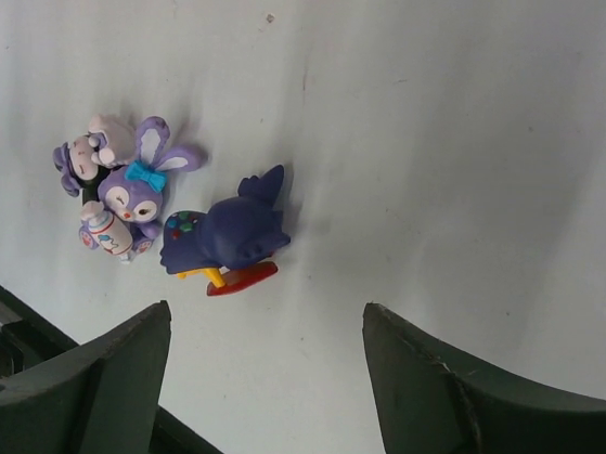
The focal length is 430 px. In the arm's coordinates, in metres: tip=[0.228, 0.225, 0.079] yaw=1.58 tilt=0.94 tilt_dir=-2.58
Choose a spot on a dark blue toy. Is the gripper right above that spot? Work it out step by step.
Dark blue toy: pixel (239, 233)
Spot straight below the gripper: (345, 284)
Offset right in the picture ~ -0.036 m
Offset up in the picture ~ 0.025 m
Picture right, in the arm's axes = (cos(yaw), sin(yaw)) = (cos(1.58), sin(1.58)) = (-0.009, 1.000)
Picture up, in the arm's axes = (-sin(yaw), cos(yaw)) = (-1.000, -0.009)
Move = offset right * picture right + offset up * picture up = -0.036 * (-0.009, 1.000) + 0.025 * (-1.000, -0.009) = (-0.025, -0.036) m
Target = tip + move = (0.228, 0.225) + (-0.025, -0.036) = (0.203, 0.189) m
Distance to move = sqrt((-0.025)**2 + (-0.036)**2) = 0.044 m
Lined up (within 0.02 m)? 0.044 >= 0.02, so no
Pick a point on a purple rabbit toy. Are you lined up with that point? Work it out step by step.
Purple rabbit toy: pixel (130, 192)
Spot straight below the gripper: (345, 284)
Offset right in the picture ~ -0.115 m
Offset up in the picture ~ 0.046 m
Picture right, in the arm's axes = (cos(yaw), sin(yaw)) = (cos(1.58), sin(1.58)) = (-0.009, 1.000)
Picture up, in the arm's axes = (-sin(yaw), cos(yaw)) = (-1.000, -0.009)
Move = offset right * picture right + offset up * picture up = -0.115 * (-0.009, 1.000) + 0.046 * (-1.000, -0.009) = (-0.045, -0.115) m
Target = tip + move = (0.228, 0.225) + (-0.045, -0.115) = (0.183, 0.110) m
Distance to move = sqrt((-0.045)**2 + (-0.115)**2) = 0.123 m
Lined up (within 0.02 m)? 0.123 >= 0.02, so no
